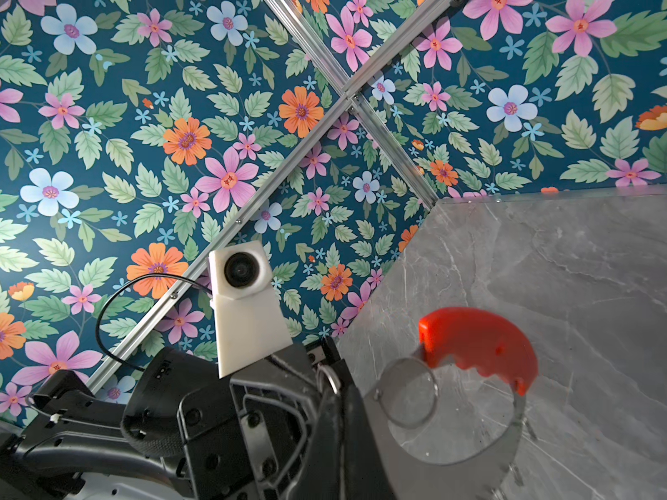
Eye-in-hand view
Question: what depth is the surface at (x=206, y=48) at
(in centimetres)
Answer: 63.6 centimetres.

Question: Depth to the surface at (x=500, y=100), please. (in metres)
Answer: 0.495 metres.

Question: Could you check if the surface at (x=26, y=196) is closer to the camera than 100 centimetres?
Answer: Yes.

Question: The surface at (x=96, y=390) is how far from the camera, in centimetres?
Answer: 61.5 centimetres.

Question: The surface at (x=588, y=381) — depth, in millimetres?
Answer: 328 millimetres.

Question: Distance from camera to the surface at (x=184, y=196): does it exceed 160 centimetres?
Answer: No.

